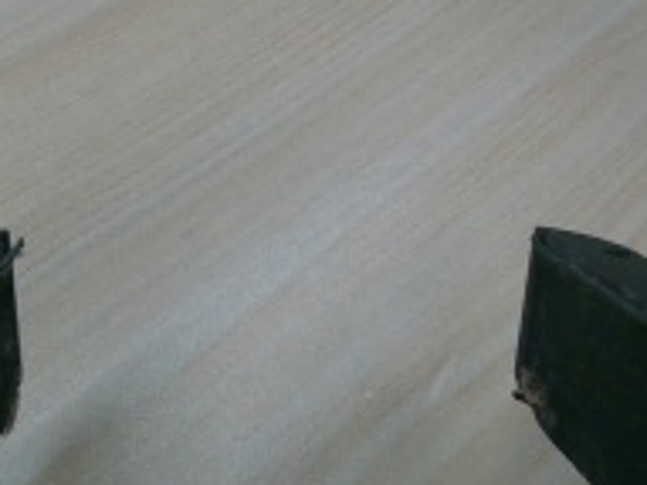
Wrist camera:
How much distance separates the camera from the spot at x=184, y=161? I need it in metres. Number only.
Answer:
0.148
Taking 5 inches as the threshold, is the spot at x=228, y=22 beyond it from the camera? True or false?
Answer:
True
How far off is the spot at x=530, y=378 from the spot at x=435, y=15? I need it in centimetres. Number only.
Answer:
10.4
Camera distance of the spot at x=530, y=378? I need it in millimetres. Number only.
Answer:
103
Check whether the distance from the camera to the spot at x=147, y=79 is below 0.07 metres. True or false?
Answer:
False
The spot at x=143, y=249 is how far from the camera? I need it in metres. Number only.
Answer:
0.136
